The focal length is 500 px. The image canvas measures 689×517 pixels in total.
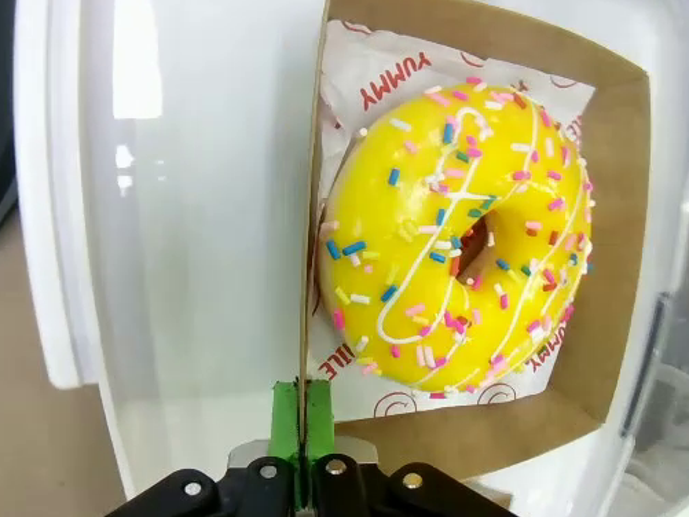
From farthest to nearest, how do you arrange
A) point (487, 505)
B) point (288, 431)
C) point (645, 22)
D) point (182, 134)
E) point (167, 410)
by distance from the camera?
point (645, 22)
point (167, 410)
point (182, 134)
point (288, 431)
point (487, 505)

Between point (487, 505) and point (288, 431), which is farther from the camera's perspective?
point (288, 431)

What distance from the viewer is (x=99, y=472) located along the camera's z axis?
0.175m

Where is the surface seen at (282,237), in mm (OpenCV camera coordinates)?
(-22, -7, 172)

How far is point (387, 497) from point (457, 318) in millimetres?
52

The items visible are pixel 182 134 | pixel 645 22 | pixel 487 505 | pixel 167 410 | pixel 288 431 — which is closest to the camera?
pixel 487 505

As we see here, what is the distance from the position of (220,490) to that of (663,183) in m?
0.267

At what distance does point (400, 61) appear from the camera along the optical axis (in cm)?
14.0

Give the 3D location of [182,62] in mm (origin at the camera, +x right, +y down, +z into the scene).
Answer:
(-51, -61, 142)

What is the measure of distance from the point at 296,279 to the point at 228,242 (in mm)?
29

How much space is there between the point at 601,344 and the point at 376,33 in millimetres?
143

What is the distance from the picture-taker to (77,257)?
130 millimetres

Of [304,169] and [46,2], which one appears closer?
[46,2]

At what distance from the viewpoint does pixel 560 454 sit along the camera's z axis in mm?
276

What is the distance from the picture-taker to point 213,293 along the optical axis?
0.168 m

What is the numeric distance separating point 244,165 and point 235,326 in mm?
57

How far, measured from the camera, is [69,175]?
0.124 meters

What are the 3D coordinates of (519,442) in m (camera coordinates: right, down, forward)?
(0.068, 0.072, 0.177)

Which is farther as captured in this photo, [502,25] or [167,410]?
[167,410]

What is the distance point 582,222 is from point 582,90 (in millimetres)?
58

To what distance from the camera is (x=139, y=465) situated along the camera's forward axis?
16.6cm

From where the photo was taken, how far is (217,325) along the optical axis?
0.172m

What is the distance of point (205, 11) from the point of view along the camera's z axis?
0.455ft
